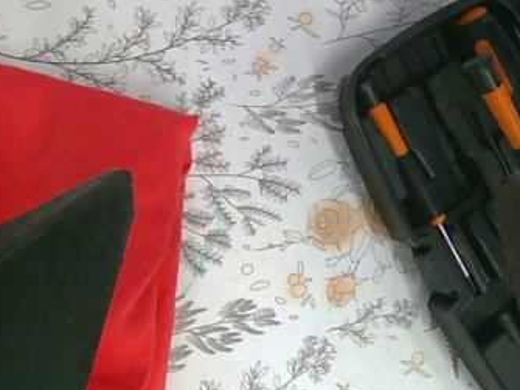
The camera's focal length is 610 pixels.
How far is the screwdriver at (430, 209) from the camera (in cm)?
35.3
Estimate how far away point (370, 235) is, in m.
0.36
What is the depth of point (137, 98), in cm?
32.2
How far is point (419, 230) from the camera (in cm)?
34.0
